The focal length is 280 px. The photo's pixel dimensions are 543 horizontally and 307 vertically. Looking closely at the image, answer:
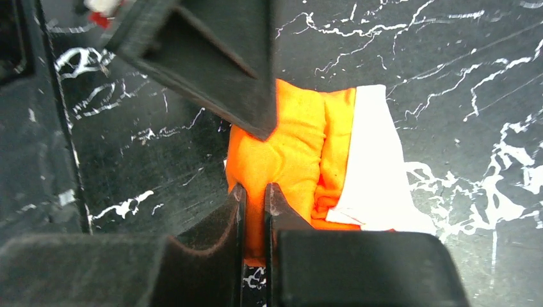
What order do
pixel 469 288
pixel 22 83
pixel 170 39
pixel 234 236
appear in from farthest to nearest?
pixel 22 83
pixel 469 288
pixel 170 39
pixel 234 236

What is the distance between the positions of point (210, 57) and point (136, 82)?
13.4 centimetres

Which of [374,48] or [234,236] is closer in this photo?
[234,236]

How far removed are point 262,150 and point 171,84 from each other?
0.06 metres

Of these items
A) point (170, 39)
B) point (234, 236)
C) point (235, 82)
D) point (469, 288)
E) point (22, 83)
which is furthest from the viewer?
point (22, 83)

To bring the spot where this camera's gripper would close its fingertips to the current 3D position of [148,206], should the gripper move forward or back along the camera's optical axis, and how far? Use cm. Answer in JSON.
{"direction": "forward", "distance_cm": 3.2}

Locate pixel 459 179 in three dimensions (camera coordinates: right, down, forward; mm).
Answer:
(119, 15, 175)

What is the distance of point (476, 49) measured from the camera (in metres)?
0.21

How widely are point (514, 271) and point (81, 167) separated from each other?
28.1 centimetres

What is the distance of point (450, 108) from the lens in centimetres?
19.2

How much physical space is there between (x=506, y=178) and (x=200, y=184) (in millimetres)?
196

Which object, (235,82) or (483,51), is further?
(483,51)

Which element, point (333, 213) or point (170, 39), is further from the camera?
point (333, 213)

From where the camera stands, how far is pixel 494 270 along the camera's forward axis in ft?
0.52

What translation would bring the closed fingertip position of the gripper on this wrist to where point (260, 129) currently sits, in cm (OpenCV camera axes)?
(0.2, -3.1, -1.1)

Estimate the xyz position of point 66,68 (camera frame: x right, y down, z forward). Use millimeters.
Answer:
(-166, -71, 222)

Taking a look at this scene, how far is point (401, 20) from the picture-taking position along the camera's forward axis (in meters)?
0.22

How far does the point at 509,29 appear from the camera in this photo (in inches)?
8.25

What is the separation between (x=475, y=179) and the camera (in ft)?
0.57

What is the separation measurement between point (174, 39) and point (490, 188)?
19.7 centimetres

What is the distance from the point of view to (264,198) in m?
0.13

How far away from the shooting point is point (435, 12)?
0.719ft

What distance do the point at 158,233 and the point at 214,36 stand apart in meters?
0.13

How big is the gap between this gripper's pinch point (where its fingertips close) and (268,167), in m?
0.02

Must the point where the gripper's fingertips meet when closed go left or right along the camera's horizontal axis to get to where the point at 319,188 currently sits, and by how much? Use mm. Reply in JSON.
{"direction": "right", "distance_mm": 35}

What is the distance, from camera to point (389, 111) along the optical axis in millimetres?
193

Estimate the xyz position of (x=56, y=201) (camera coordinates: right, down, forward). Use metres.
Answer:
(-0.148, 0.031, 0.188)
